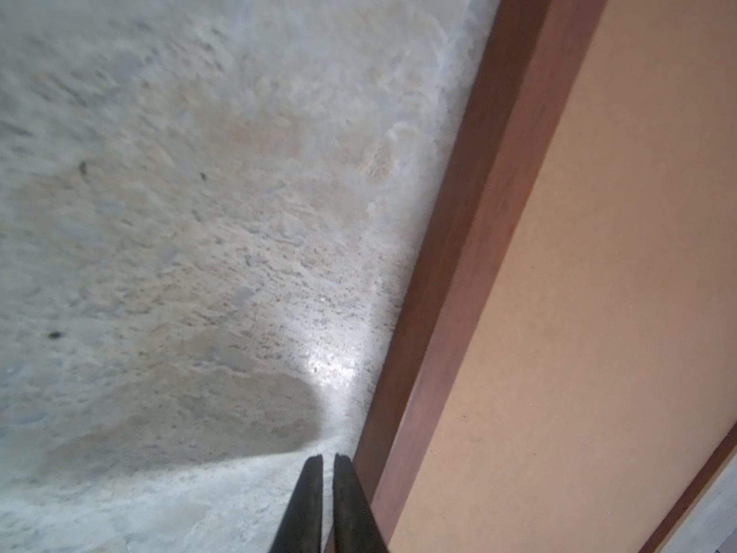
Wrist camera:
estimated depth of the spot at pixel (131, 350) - 7 cm
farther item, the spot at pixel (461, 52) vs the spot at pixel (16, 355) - The spot at pixel (461, 52)
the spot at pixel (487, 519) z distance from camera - 17 cm
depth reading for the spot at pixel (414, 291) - 9 cm
